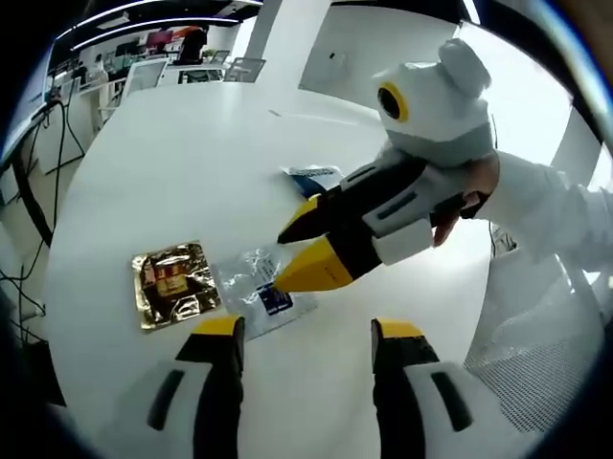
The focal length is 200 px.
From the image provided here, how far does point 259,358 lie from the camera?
0.109 metres

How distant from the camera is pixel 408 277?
0.652 ft

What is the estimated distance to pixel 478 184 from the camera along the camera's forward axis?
0.091m

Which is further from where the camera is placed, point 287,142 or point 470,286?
point 287,142

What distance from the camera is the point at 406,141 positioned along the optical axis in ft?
0.372

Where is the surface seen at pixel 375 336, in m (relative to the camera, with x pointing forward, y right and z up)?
(0.094, 0.035, -0.057)

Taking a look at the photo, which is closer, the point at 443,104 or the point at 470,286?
the point at 443,104

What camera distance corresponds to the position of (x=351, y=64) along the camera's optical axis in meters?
2.272

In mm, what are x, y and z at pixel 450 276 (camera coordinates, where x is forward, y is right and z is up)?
(223, 192, -65)

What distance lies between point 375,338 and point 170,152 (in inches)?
12.60

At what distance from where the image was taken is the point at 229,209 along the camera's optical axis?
188 mm

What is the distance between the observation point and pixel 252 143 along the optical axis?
0.296 metres

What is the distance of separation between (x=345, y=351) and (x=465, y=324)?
0.172 meters

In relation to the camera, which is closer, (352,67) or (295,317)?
(295,317)

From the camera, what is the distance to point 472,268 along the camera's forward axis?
258 millimetres

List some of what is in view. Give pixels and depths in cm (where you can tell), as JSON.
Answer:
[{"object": "mesh chair", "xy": [537, 373]}, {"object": "clear plastic sachet", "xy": [251, 275]}, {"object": "round white table", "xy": [192, 163], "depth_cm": 22.1}, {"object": "crinkled gold foil sachet", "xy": [173, 284], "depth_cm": 12.0}]

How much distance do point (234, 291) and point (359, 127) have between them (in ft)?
2.151

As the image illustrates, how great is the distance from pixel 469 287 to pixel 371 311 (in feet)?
0.647
